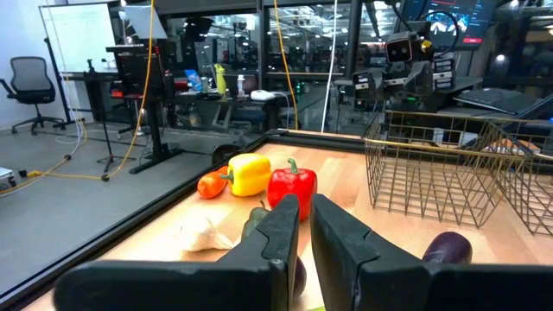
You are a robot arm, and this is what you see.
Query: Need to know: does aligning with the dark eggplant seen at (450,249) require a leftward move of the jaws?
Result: No.
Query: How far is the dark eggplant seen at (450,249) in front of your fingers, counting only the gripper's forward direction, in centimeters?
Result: About 14.8 centimeters.
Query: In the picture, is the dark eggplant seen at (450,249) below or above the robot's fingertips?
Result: Below.
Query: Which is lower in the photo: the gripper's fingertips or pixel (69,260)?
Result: Pixel (69,260).
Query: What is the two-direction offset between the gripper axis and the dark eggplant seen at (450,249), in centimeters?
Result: 17.1 centimeters right, 13.5 centimeters down.
